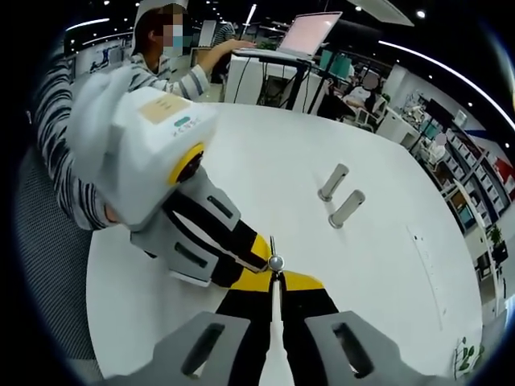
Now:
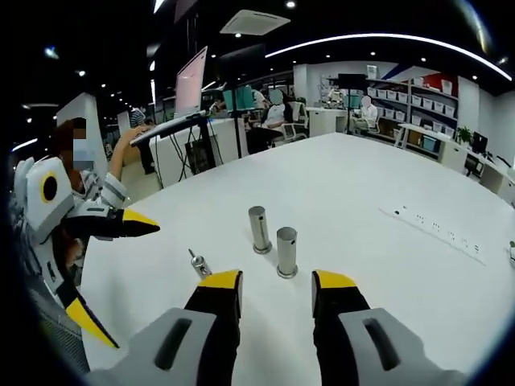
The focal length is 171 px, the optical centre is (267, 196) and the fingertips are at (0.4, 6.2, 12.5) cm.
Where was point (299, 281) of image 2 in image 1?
[340, 234]
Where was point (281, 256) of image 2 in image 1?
[342, 209]
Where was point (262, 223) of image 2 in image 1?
[340, 179]
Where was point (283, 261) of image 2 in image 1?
[339, 214]
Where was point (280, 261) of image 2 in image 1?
[337, 212]
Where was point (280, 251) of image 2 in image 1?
[345, 205]
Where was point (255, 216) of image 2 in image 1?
[340, 171]
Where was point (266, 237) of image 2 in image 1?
[333, 191]
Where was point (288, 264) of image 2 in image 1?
[340, 218]
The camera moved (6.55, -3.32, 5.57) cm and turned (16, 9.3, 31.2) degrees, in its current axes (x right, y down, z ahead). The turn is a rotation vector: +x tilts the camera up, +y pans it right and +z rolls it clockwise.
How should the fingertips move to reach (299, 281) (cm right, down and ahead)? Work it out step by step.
In image 1: (340, 234)
Lens distortion: too large to triangulate
Depth ≈ 17.6 cm
Right of the camera ≈ 3.7 cm
Down from the camera ≈ 9.8 cm
From the fingertips = (right, down, depth) − fingertips = (3.7, 9.8, 17.6) − (0.4, 6.2, 12.5) = (3.3, 3.6, 5.1) cm
Would closing now pinch that exact spot? no
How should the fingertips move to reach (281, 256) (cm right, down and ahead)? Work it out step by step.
In image 1: (342, 209)
Lens distortion: too large to triangulate
Depth ≈ 16.5 cm
Right of the camera ≈ 1.4 cm
Down from the camera ≈ 6.0 cm
From the fingertips = (right, down, depth) − fingertips = (1.4, 6.0, 16.5) − (0.4, 6.2, 12.5) = (1.0, -0.2, 4.0) cm
Would closing now pinch that exact spot? no
